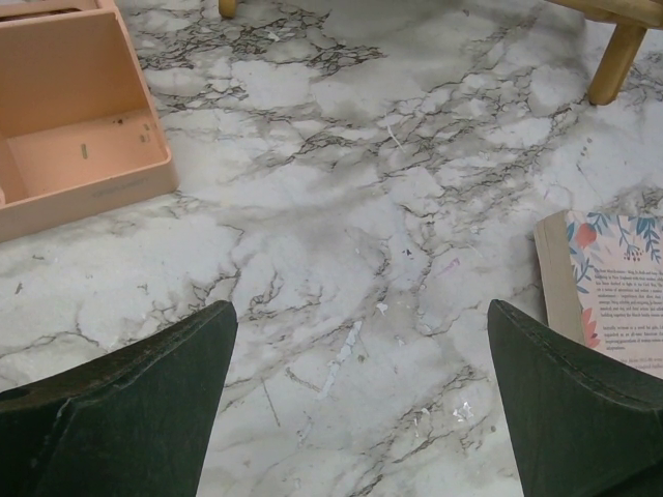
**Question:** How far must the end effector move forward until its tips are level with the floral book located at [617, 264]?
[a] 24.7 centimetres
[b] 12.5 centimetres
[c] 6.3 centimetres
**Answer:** [b] 12.5 centimetres

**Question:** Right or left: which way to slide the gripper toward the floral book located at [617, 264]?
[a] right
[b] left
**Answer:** [a] right

